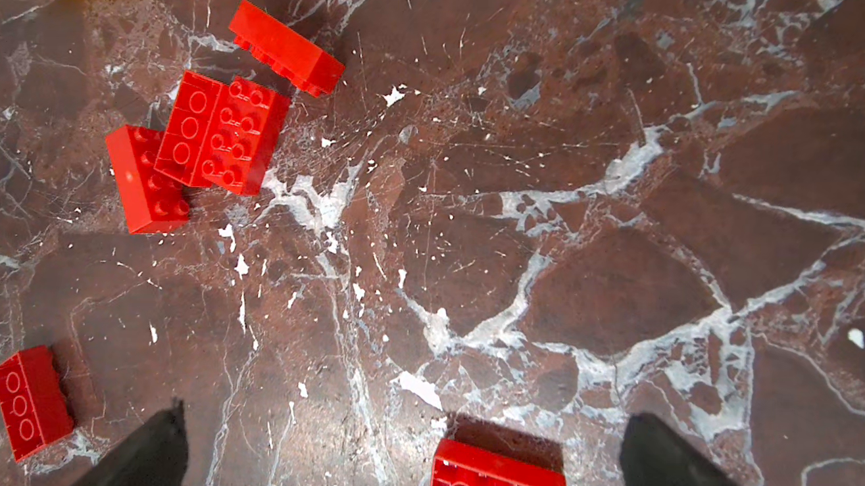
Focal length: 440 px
Should the TCP slide left or right to align with the loose red bricks at pixel 220,131?
left

How far ahead of the fingertips is the loose red bricks at pixel 220,131, measured along the gripper's pointing direction? A rough figure will do. Don't use digits.
twenty centimetres

